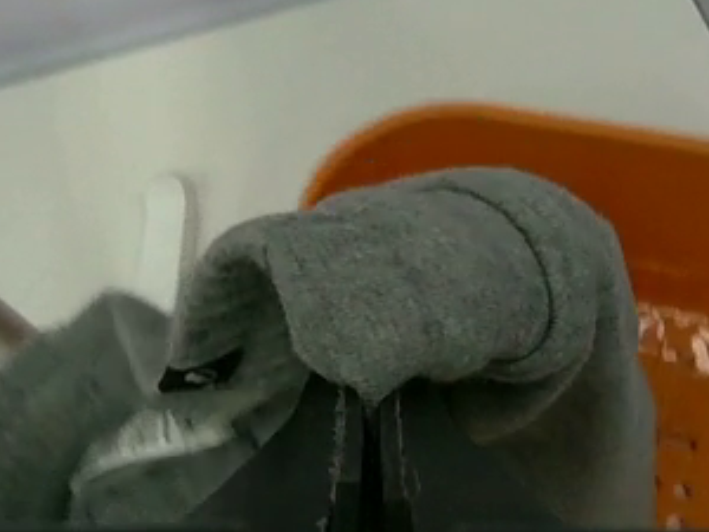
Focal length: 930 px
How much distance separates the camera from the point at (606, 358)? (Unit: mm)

159 mm

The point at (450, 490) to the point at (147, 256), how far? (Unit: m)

0.548 m

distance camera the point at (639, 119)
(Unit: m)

0.627 m

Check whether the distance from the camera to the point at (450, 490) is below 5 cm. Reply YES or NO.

NO

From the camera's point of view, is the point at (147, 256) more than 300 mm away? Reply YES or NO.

YES

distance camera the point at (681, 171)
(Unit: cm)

43.6 cm

